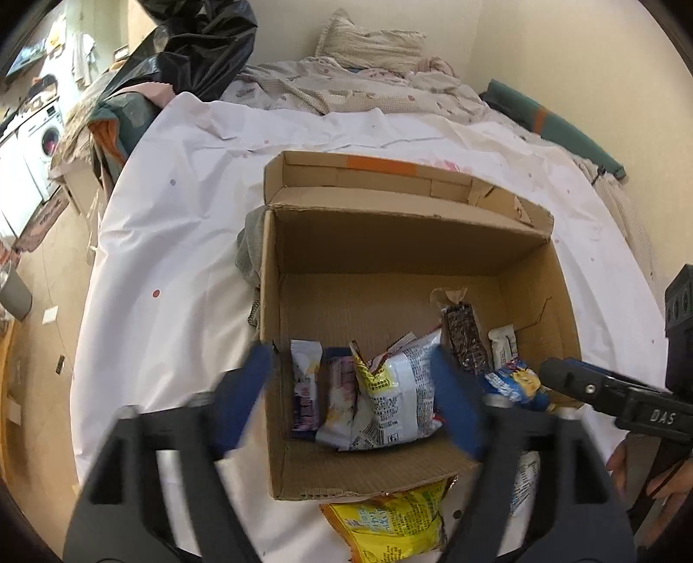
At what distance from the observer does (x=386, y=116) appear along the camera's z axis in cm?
66.5

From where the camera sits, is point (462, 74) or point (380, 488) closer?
point (380, 488)

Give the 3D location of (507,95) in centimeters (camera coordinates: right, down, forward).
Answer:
(84.3, -96.3, 96.8)

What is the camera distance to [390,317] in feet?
0.859

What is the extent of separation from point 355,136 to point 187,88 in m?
0.421

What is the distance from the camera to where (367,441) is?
0.185m

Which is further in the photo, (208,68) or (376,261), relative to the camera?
(208,68)

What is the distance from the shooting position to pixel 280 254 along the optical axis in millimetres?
218

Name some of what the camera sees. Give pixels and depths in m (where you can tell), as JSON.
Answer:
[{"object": "silver packet", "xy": [399, 390], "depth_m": 0.179}, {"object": "pillow", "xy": [373, 43]}, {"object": "black plastic bag", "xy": [204, 48]}, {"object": "yellow packet", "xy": [390, 524]}, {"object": "open cardboard box", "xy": [433, 251], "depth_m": 0.241}]

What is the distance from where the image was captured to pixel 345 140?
0.561m

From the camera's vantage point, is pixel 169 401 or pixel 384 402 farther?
pixel 169 401

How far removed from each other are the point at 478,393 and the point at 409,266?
0.196 meters

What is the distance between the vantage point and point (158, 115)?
299 millimetres

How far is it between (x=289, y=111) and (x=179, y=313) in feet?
2.076

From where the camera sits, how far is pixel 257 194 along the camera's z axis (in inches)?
14.84

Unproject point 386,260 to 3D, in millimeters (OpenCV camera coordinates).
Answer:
(37, -17, 250)

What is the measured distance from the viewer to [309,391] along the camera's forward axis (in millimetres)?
208

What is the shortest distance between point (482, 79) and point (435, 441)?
1.823 metres
